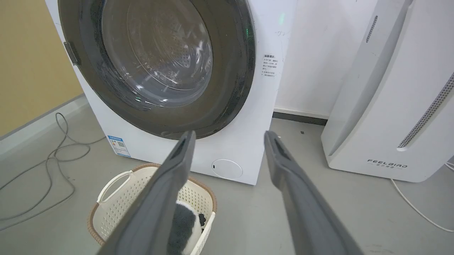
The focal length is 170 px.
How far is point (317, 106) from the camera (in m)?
0.928
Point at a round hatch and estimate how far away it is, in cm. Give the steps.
Pixel: (227, 169)
Opposite edges: (211, 165), (242, 173)
Apparent size = √((242 - 211)² + (173 - 165)²) = 32 px
Real size ≈ 11.3 cm
Distance = focal length · real size / apparent size = 170 · 11.3 / 32 = 60.0 cm
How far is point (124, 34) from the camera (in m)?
0.448
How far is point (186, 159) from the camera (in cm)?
9.2
